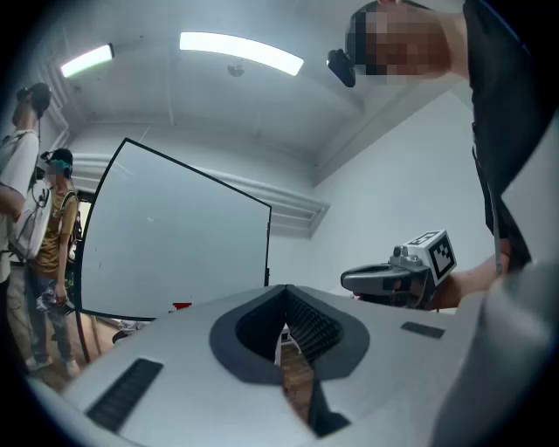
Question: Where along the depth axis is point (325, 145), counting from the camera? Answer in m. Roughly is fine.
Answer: Roughly 2.27 metres.

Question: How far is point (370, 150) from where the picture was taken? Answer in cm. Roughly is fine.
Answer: Roughly 130 centimetres.

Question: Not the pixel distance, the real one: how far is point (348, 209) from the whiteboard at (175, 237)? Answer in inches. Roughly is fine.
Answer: Roughly 67 inches.

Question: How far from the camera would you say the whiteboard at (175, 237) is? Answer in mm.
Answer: Roughly 623 millimetres.

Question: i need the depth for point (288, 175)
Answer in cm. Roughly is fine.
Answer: Roughly 222 centimetres.

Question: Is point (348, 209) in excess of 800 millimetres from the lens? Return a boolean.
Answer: True

